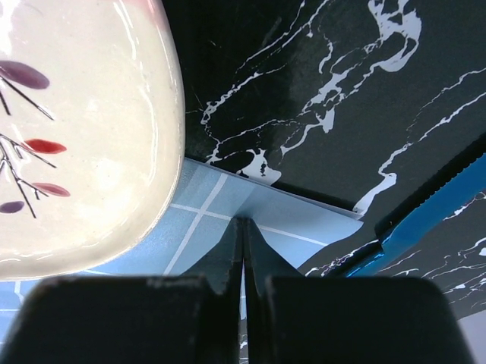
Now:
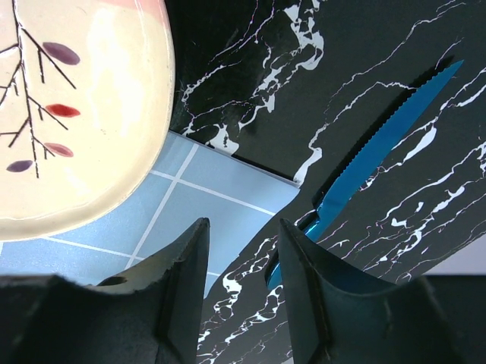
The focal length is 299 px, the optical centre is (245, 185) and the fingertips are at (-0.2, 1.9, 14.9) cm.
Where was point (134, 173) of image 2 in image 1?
[147, 212]
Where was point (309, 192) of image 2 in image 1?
[373, 222]
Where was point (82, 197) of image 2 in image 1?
[90, 236]
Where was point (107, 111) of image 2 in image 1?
[100, 145]
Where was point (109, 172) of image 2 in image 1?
[117, 211]
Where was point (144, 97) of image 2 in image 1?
[146, 126]
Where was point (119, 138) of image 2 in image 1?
[122, 175]
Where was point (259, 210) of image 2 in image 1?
[307, 240]
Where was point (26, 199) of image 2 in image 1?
[29, 237]
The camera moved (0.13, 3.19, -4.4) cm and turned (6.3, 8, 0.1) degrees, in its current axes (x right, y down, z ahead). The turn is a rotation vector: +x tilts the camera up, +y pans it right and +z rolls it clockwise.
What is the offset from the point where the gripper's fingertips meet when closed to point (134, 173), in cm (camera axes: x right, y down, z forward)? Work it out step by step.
Match in image 1: (147, 212)
Lens distortion: small
With the camera's turn undone = (147, 212) rotated by (-6.3, -8, -0.1) degrees = (96, 249)
Disparity in y = 249 - 173 = 76 px
Pixels from centre = 249 - 185 = 64 px
Depth = (focal length * move down - pixels from centre * move ahead) / disparity = (299 * 3.19 - 64 * (-4.4)) / 76 = (953.81 - (-281.6)) / 76 = 1235.41 / 76 = 16.3 cm
Right of the camera = (x - centre x) * depth / focal length = (134 - 245) * 16.3 / 299 = -6.1 cm
Down from the camera = (y - centre y) * depth / focal length = (173 - 185) * 16.3 / 299 = -0.7 cm
From the fingertips = (right, down, depth) - fingertips = (-6.1, -0.7, 16.3) - (-0.2, 1.9, 14.9) = (-5.9, -2.6, 1.4) cm
Is that point where the fingertips would close? no
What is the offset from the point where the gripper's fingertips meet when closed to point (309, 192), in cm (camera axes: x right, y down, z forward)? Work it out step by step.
Match in image 1: (373, 222)
Lens distortion: small
With the camera's turn undone = (373, 222) rotated by (-6.3, -8, -0.1) degrees = (328, 253)
Disparity in y = 253 - 192 = 61 px
Pixels from centre = 253 - 185 = 68 px
Depth = (focal length * move down - pixels from centre * move ahead) / disparity = (299 * 3.19 - 68 * (-4.4)) / 61 = (953.81 - (-299.2)) / 61 = 1253.01 / 61 = 20.5 cm
Right of the camera = (x - centre x) * depth / focal length = (309 - 245) * 20.5 / 299 = 4.4 cm
Down from the camera = (y - centre y) * depth / focal length = (192 - 185) * 20.5 / 299 = 0.5 cm
From the fingertips = (right, down, depth) - fingertips = (4.4, 0.5, 20.5) - (-0.2, 1.9, 14.9) = (4.6, -1.4, 5.6) cm
Is that point where the fingertips would close? no
